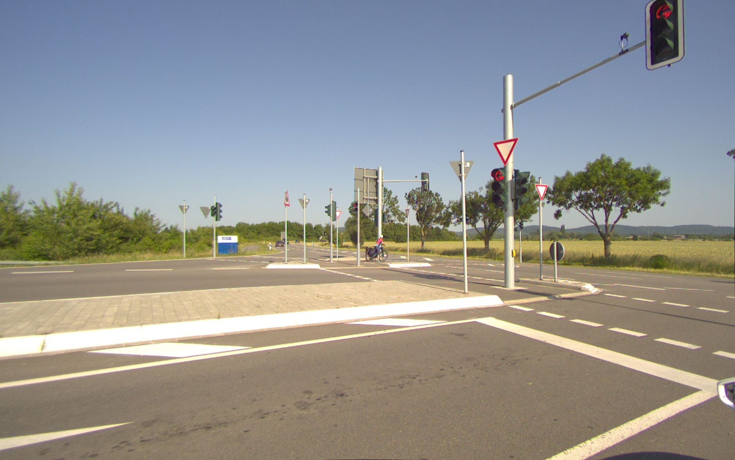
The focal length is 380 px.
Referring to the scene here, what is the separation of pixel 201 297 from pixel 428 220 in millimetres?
52695

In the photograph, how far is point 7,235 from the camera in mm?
27449

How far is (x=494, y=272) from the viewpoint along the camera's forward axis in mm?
15428

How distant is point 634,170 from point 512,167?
28.0 m

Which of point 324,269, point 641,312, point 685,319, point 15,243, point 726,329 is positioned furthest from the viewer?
point 15,243

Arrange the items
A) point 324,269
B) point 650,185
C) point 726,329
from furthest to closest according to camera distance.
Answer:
point 650,185 → point 324,269 → point 726,329

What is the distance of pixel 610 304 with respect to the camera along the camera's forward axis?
8.24 metres

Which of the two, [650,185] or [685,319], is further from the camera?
[650,185]

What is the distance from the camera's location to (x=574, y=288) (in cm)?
1047

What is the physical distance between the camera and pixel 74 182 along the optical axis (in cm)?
2798

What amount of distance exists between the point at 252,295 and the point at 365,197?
712 inches

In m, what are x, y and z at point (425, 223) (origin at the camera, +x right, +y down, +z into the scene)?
(8.73, -1.36, 59.03)

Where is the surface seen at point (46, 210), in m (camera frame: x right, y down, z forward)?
(-23.02, -1.53, 26.83)

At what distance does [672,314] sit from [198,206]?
80.2 feet

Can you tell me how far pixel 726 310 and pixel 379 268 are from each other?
11.4m

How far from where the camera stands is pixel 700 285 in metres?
12.4

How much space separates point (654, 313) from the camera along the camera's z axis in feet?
24.1

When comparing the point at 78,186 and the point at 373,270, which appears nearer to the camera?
the point at 373,270

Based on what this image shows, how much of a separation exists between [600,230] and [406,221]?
21620mm

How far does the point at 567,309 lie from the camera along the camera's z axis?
766cm

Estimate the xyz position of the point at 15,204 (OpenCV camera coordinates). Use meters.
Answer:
(-28.67, -2.19, 30.49)

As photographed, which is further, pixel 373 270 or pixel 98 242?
pixel 98 242

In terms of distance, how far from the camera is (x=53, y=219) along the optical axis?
32.4 metres
